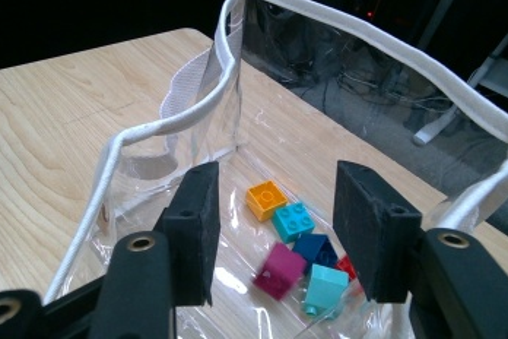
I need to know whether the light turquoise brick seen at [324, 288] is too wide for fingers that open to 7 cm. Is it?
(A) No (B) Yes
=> A
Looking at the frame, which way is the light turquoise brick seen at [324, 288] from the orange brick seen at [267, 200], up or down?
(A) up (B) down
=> B
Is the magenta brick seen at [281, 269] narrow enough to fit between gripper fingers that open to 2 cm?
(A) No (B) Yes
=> A
